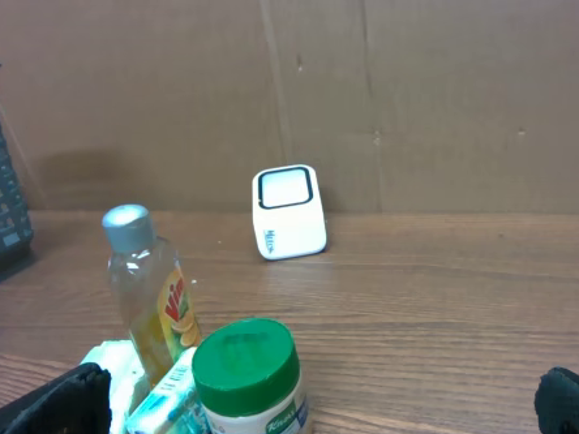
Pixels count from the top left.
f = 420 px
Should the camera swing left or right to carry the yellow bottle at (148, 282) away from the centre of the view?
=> Right.
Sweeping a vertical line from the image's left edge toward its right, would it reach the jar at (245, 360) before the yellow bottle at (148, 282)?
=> No.
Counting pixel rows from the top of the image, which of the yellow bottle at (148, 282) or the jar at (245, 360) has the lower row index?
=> The yellow bottle.
